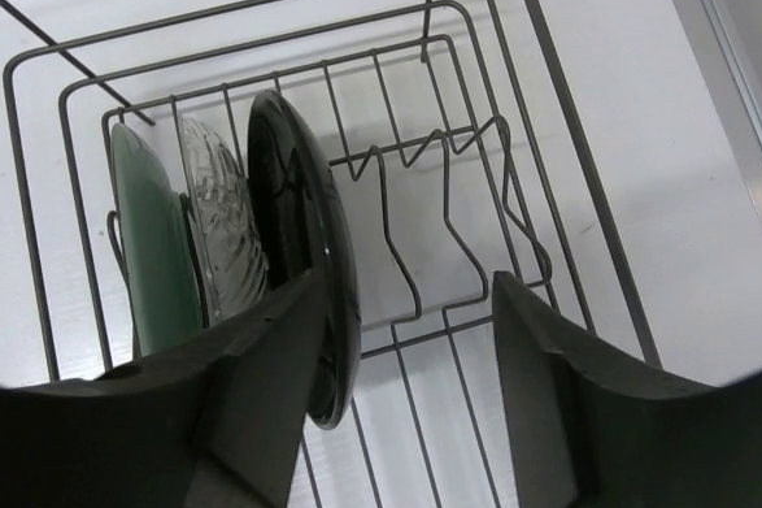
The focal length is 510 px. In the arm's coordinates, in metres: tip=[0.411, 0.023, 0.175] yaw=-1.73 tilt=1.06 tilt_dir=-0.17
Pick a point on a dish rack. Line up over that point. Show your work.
Dish rack: at (368, 474)
Spot straight below the gripper: (412, 299)
Offset right in the picture ≈ -0.024 m
Offset up in the picture ≈ -0.099 m
Picture right, in the arm's axes = (cos(yaw), sin(yaw)) = (cos(-1.73), sin(-1.73)) = (-0.159, -0.987)
Picture up, in the arm's axes = (-sin(yaw), cos(yaw)) = (0.987, -0.159)
Move = offset right × picture right + offset up × picture up = -0.024 × (-0.159, -0.987) + (-0.099) × (0.987, -0.159) = (-0.094, 0.039) m
Goal = tip + move = (0.411, 0.023) + (-0.094, 0.039) = (0.317, 0.062) m
Distance to move = √((-0.094)² + 0.039²) = 0.102 m
Lined up before the move (within 0.02 m)? 0.102 ≥ 0.02, so no
